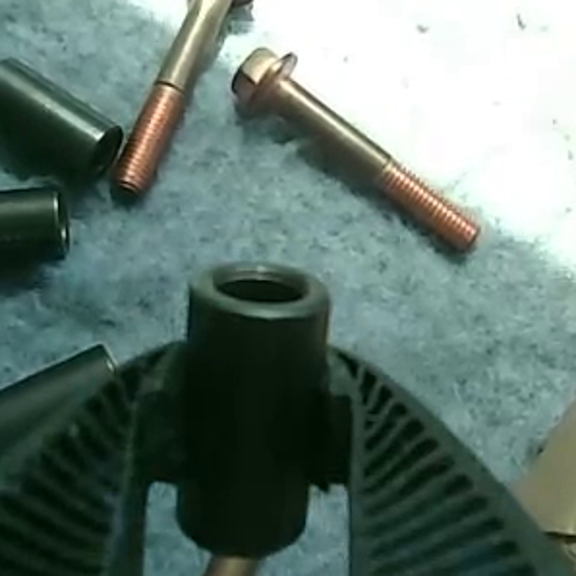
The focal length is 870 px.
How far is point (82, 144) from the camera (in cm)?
21.0
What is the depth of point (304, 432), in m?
0.123
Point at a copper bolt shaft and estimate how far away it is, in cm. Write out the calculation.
Pixel: (263, 84)
Edge pixels: (243, 66), (462, 210)
Span in the image = sqrt((462 - 243)^2 + (210 - 66)^2) = 262 px
Physical span: about 6.7 cm
Distance from the camera = focal length * physical span / span in the image = 870 * 6.7 / 262 = 22.2 cm
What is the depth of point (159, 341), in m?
0.208
